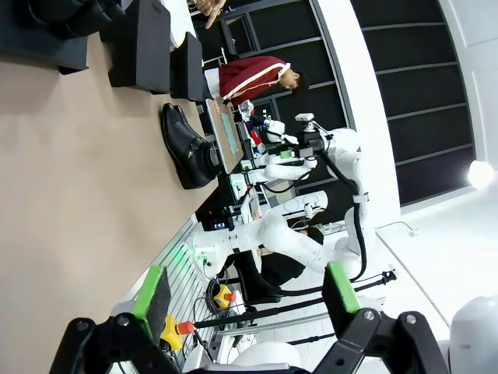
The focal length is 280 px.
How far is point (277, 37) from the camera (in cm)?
419.5
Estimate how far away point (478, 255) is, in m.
2.412
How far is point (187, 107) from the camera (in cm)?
108.5
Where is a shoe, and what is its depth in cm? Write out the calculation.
Location: (189, 149)
Endpoints: (172, 105), (204, 185)
Size in the image = sqrt((204 - 172)^2 + (185 - 105)^2) = 86 px
Real size: about 25.9 cm
Depth = focal length * real size / size in the image = 280 * 25.9 / 86 = 84.3 cm
